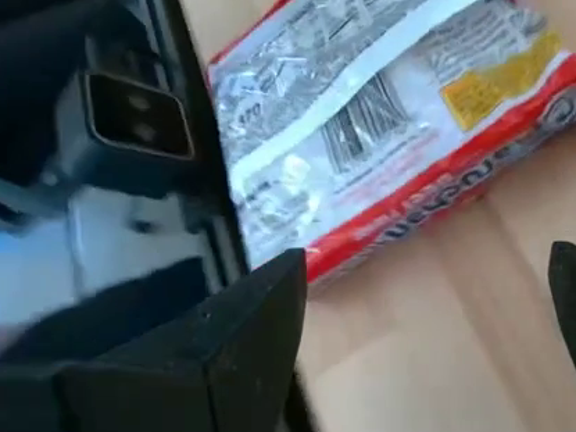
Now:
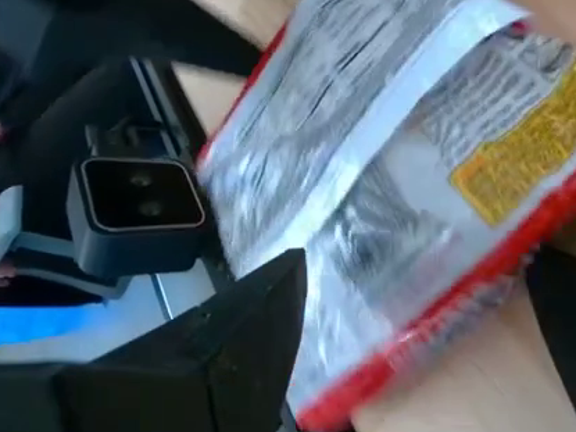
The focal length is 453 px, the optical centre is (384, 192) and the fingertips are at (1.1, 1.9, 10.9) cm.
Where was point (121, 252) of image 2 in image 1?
[108, 165]
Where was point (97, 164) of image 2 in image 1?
[100, 78]
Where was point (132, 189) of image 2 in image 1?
[130, 110]
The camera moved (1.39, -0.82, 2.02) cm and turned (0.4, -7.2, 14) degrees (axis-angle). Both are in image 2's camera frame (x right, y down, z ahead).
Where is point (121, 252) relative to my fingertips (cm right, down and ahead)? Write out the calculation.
Same point in image 1: (108, 165)
Lens distortion: small
Without the rotation = (108, 165) rotated by (-0.4, 7.2, -14) degrees = (182, 226)
Disparity in x = 182 − 121 = 61 px
Pixels from centre = 182 − 384 = -202 px
Depth = (focal length × move right − pixels from centre × move ahead) / disparity = (453 × 1.39 − (-202) × 2.02) / 61 = (629.67 − (-408.04)) / 61 = 1037.71 / 61 = 17.0 cm
Right of the camera = (x − centre x) × depth / focal length = (121 − 384) × 17.0 / 453 = -9.9 cm
Down from the camera = (y − centre y) × depth / focal length = (252 − 192) × 17.0 / 453 = 2.3 cm
From the fingertips = (right, down, depth) − fingertips = (-9.9, 2.3, 17.0) − (1.1, 1.9, 10.9) = (-11.0, 0.4, 6.1) cm
Would the fingertips close on that exact spot? no
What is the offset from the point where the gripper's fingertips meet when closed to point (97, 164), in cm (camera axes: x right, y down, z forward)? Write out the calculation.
Same point in image 1: (100, 78)
Lens distortion: small
Without the rotation = (100, 78) rotated by (-0.4, 7.2, -14) degrees = (157, 149)
Disparity in x = 157 − 97 = 60 px
Pixels from centre = 157 − 384 = -227 px
Depth = (focal length × move right − pixels from centre × move ahead) / disparity = (453 × 1.39 − (-227) × 2.02) / 60 = (629.67 − (-458.54)) / 60 = 1088.21 / 60 = 18.1 cm
Right of the camera ≈ -11.6 cm
Down from the camera ≈ -1.1 cm
From the fingertips = (right, down, depth) − fingertips = (-11.6, -1.1, 18.1) − (1.1, 1.9, 10.9) = (-12.7, -3.0, 7.2) cm
Would the fingertips close on that exact spot? no
